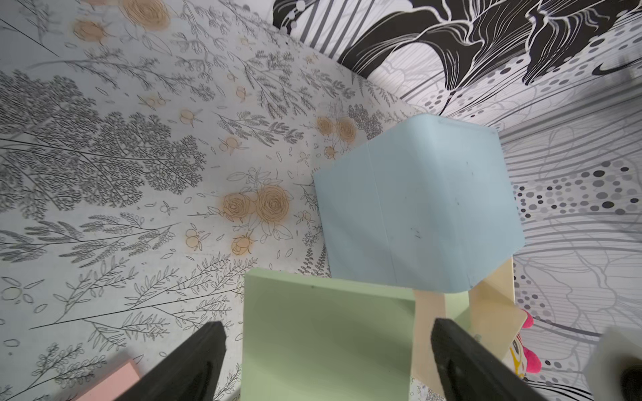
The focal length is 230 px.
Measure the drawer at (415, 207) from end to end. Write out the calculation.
True size ≈ 21.5 cm
Edges: (322, 228), (511, 187)
Apparent size = sqrt((511 - 322)^2 + (228 - 187)^2) = 193 px
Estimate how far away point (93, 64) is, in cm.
19.5
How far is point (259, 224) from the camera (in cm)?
25.2
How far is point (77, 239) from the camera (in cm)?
17.1
